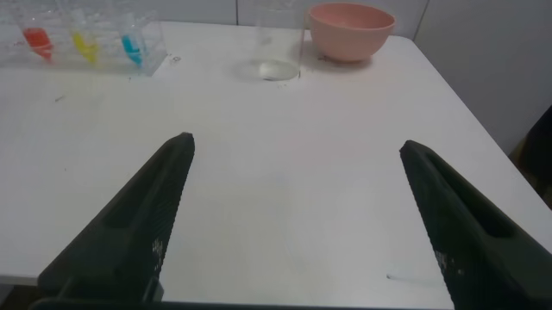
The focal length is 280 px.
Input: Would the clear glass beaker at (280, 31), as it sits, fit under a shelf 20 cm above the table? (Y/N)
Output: Y
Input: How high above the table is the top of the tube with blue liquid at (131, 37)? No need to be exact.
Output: 8 cm
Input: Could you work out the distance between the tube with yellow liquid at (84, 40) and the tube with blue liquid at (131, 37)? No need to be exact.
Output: 9 cm
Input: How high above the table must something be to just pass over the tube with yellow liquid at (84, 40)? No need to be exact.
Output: 7 cm
